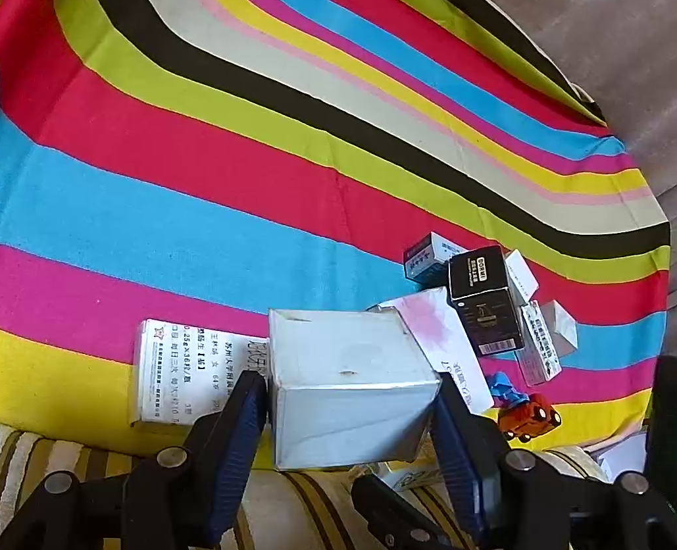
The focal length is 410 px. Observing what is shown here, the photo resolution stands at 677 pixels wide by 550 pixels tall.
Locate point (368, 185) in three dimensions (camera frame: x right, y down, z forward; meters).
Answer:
(0.024, -0.073, 0.326)

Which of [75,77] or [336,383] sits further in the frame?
[75,77]

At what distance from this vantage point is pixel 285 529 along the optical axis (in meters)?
0.14

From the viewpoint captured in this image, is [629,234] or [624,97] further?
[624,97]

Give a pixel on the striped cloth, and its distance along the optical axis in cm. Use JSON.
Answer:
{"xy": [152, 148], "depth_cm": 22.6}

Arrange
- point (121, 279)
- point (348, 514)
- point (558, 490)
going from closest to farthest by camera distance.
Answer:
point (558, 490) → point (348, 514) → point (121, 279)

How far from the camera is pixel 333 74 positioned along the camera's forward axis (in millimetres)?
385

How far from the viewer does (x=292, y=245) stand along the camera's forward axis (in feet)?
0.84

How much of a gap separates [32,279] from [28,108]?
10.1 centimetres

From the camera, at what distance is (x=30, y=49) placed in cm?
14.9

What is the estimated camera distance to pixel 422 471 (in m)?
0.18

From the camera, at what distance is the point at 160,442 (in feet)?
0.53

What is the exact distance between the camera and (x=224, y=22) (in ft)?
1.05

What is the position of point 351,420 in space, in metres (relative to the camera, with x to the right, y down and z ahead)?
(0.003, 0.040, 0.107)

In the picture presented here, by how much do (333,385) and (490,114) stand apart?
61.2 centimetres

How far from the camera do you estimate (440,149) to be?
1.434ft

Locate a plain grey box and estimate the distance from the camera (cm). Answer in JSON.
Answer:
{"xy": [343, 383], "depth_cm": 10.3}

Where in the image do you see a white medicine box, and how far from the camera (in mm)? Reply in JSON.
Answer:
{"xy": [179, 372], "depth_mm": 144}

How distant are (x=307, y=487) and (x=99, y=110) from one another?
0.808 feet

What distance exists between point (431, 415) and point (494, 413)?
0.22m
